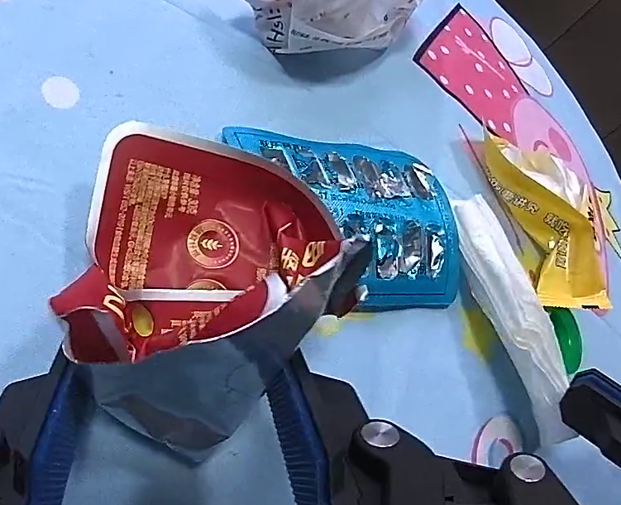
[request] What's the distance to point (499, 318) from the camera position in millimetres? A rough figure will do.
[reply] 212
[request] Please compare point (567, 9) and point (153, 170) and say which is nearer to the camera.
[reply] point (153, 170)
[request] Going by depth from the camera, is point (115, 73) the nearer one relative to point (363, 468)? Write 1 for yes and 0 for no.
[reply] 0
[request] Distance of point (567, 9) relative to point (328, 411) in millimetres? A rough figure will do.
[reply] 1547
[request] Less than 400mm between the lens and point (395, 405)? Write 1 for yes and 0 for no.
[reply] 1
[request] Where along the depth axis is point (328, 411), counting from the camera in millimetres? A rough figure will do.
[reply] 94
